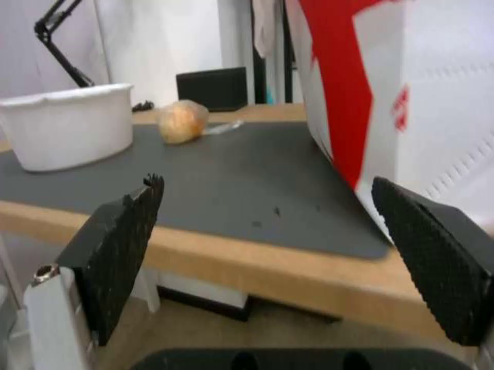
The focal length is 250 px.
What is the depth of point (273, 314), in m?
1.206
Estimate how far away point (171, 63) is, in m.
0.938
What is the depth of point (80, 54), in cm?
102.6
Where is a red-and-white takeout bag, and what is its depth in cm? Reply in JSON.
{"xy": [401, 98], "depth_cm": 17.4}
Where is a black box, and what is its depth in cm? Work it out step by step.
Location: (212, 88)
Opposite edges: (178, 95), (246, 88)
Span in the image = √((246 - 178)² + (95 - 88)²) = 68 px
Physical span ≈ 22.7 cm
Depth = focal length × physical span / span in the image = 250 × 22.7 / 68 = 83.5 cm
